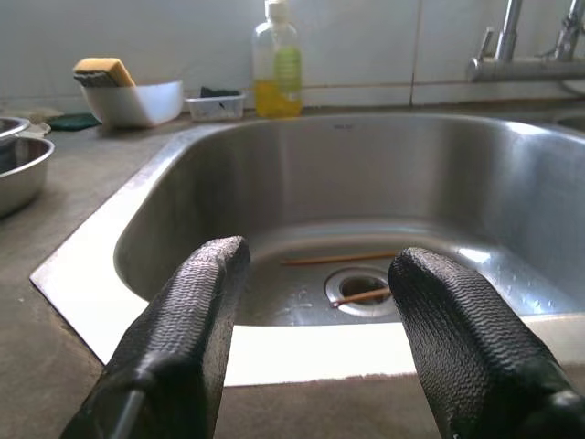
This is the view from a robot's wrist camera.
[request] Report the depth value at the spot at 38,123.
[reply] 0.525 m
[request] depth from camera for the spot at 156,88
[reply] 0.475 m
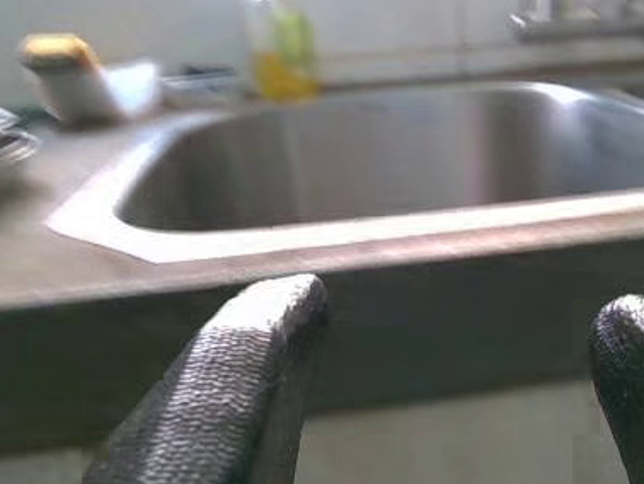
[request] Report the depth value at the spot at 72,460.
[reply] 0.381 m
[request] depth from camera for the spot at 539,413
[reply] 0.371 m
